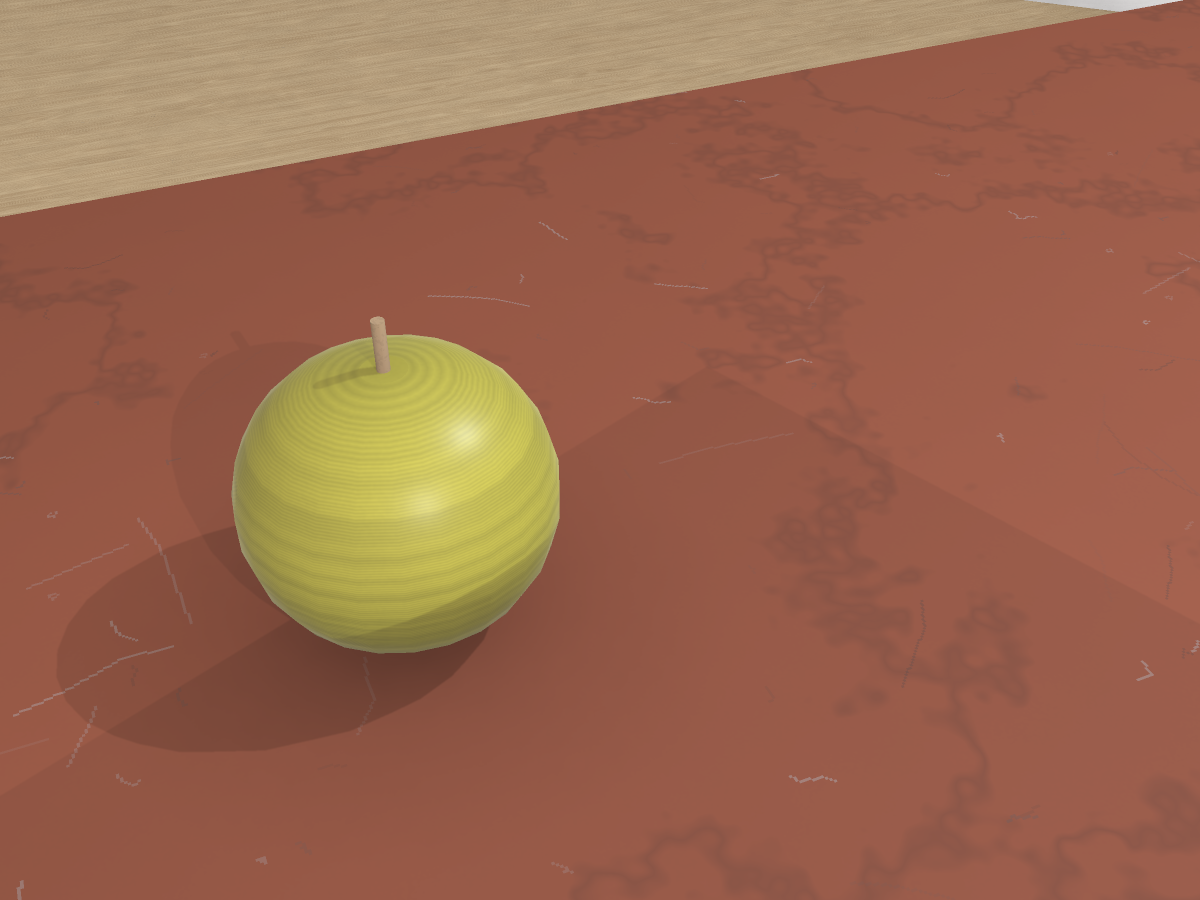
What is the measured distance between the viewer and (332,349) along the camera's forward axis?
0.251 meters

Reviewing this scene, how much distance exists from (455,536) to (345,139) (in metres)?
2.359

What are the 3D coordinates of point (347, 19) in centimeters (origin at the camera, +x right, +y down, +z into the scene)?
(-55.1, -94.0, 295.6)

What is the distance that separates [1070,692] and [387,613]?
127mm

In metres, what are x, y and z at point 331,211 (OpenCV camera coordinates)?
(-0.080, -0.071, 0.405)

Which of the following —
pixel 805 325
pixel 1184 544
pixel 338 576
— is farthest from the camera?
pixel 805 325

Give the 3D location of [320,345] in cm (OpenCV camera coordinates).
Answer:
(-7.2, -2.7, 34.7)

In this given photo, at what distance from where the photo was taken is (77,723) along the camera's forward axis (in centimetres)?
24.8

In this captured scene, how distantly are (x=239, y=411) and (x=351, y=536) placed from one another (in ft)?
0.363

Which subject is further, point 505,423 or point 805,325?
point 805,325

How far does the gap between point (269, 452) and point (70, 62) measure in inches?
112.34

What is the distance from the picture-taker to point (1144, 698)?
0.250 metres

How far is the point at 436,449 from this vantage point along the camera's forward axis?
229mm

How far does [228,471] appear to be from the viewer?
30.6 centimetres

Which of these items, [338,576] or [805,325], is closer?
[338,576]

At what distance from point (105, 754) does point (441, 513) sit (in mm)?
77

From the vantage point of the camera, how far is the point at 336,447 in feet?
0.747

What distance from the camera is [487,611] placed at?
24.2 centimetres

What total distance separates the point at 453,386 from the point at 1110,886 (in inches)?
5.38

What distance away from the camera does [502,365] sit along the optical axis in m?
0.339

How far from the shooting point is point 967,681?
254 millimetres

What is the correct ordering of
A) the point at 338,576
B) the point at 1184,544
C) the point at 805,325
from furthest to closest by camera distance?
the point at 805,325 > the point at 1184,544 > the point at 338,576
